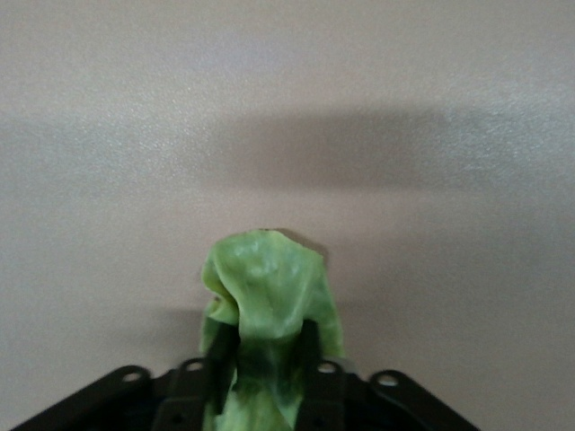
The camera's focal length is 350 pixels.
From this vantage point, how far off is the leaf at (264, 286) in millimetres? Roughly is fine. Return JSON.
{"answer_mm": 129}
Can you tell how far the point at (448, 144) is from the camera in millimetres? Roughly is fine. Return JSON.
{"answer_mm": 136}
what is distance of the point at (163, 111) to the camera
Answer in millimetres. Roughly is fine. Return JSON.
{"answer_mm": 134}
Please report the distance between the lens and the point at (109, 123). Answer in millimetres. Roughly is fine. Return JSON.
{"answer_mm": 135}
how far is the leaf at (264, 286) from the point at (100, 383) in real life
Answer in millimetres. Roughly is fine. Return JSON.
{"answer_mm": 60}
